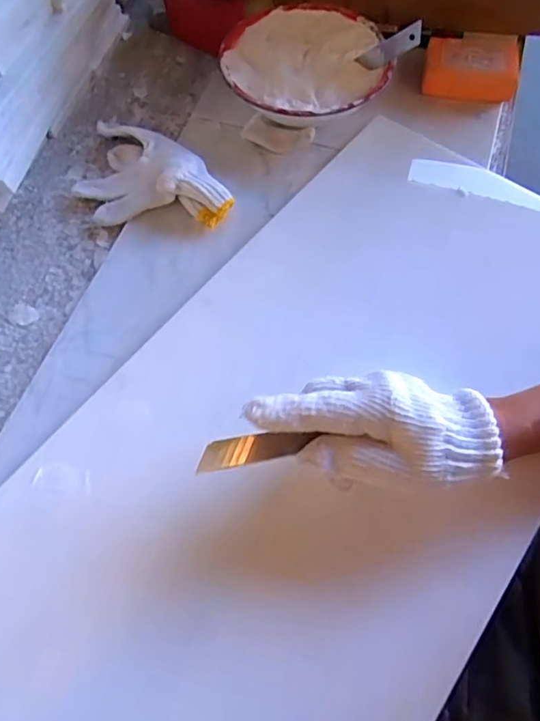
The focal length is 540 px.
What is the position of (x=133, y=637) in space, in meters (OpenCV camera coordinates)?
(-0.082, 0.167, 0.342)

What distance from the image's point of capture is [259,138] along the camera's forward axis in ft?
1.719

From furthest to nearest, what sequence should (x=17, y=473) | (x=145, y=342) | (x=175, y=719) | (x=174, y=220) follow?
1. (x=174, y=220)
2. (x=145, y=342)
3. (x=17, y=473)
4. (x=175, y=719)

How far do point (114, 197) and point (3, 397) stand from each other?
0.205 meters

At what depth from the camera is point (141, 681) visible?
33.0 cm

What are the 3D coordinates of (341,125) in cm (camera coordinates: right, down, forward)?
(7.1, -23.3, 52.3)

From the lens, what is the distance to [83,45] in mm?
566

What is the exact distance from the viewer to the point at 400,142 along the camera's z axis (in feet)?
1.680

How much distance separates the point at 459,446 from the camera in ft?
1.055

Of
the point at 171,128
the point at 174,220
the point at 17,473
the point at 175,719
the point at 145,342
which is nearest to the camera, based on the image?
the point at 175,719

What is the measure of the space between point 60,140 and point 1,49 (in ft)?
0.320

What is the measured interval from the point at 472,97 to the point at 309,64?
0.174 metres

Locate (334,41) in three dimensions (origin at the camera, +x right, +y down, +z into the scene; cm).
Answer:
(6.4, -31.4, 51.5)

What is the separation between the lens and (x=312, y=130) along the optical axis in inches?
20.30

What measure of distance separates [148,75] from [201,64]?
0.201 feet

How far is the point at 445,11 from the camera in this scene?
0.585 m

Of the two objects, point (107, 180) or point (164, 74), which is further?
point (164, 74)

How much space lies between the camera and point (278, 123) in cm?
52.0

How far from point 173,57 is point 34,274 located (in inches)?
12.23

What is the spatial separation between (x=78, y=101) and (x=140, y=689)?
0.544 m

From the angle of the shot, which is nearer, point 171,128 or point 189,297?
point 189,297

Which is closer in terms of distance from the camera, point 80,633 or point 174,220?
point 80,633

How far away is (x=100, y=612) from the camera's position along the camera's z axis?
1.139ft
